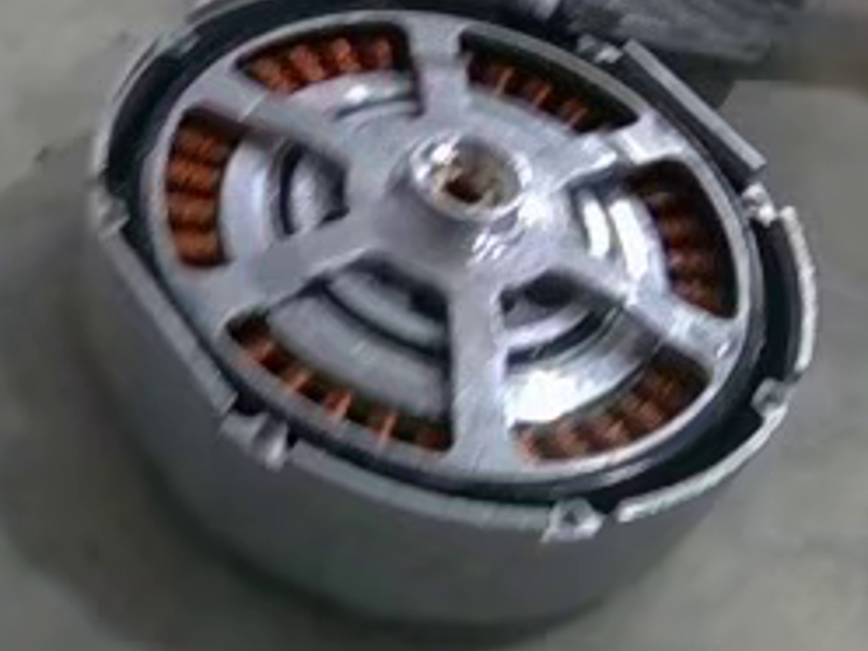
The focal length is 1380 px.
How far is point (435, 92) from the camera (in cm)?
18.5
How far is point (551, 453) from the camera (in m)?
0.152
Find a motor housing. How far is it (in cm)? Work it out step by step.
Pixel: (446, 278)
Edges: (168, 39), (665, 517)
Apparent span = sqrt((665 - 168)^2 + (517 - 39)^2) = 690 px
Physical span ≈ 8.7 cm
Depth = focal length * physical span / apparent span = 1380 * 8.7 / 690 = 17.4 cm
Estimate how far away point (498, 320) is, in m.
0.159
